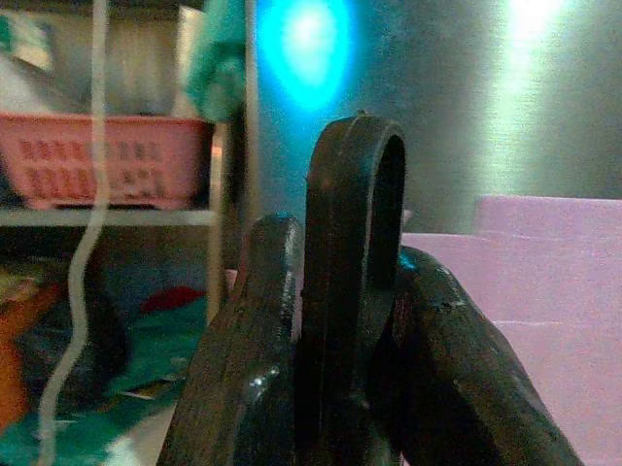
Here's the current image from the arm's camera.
From the look of it, the spot at (376, 67) is 29.7 cm from the camera.
From the camera's viewpoint, the farther of the spot at (317, 448) and the spot at (260, 123) is the spot at (260, 123).
The scene depth at the spot at (501, 288) is 34.7 cm.
The distance from the camera to the spot at (256, 163) comes out to 30.9 cm.
From the lens, the spot at (462, 320) is about 6.2 cm away.
Straight-line distance, the spot at (462, 320) to the spot at (317, 448): 3.3 cm.
